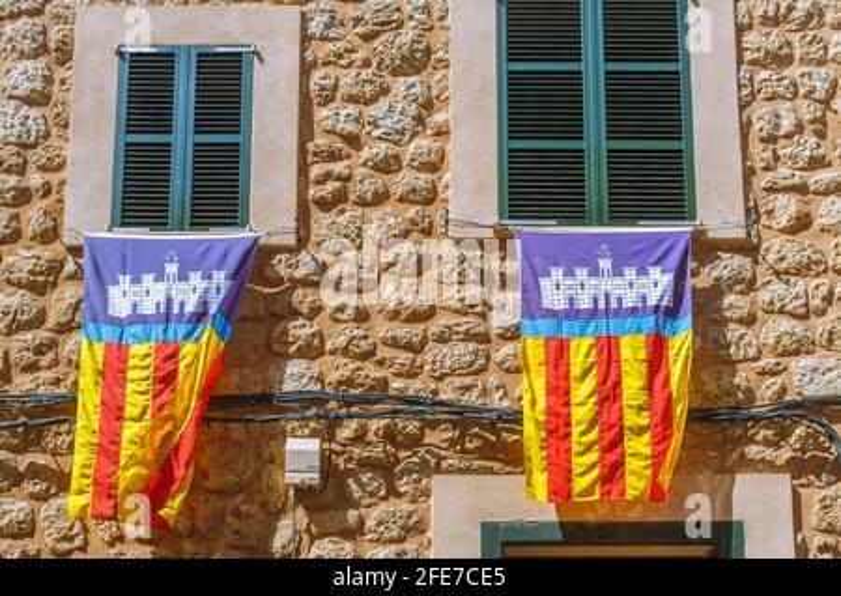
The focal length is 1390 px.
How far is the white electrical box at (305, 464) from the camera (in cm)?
669.5
